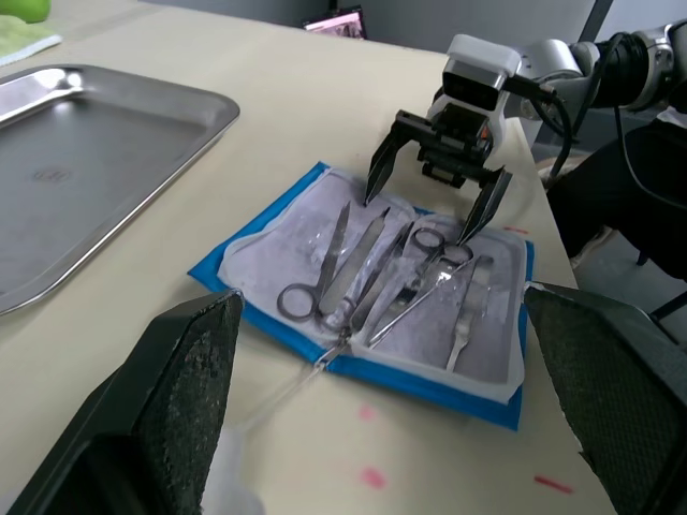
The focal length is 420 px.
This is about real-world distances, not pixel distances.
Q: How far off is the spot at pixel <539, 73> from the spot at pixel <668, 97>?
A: About 4.8 in
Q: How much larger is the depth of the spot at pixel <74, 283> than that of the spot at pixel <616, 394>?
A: About 6.8 in
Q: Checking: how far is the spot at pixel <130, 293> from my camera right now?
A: About 9.5 in
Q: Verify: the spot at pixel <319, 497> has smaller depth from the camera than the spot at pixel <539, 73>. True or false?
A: True
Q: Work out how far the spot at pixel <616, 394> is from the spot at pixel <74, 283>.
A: About 10.4 in
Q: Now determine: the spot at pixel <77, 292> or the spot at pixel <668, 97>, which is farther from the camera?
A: The spot at pixel <668, 97>
